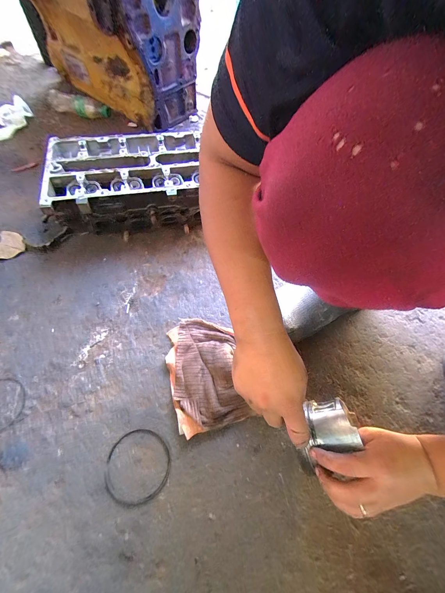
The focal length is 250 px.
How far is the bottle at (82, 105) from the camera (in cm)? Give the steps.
Opposite edges: (47, 98), (110, 113)
True size ≈ 20.9 cm
Apparent size = √((110 - 47)² + (113 - 98)²) = 65 px
Depth = focal length × true size / apparent size = 250 × 20.9 / 65 = 80.4 cm
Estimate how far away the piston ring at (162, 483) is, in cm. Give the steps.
Opposite edges: (137, 428), (137, 507)
True size ≈ 12.1 cm
Apparent size = 507 - 428 = 79 px
Depth = focal length × true size / apparent size = 250 × 12.1 / 79 = 38.3 cm
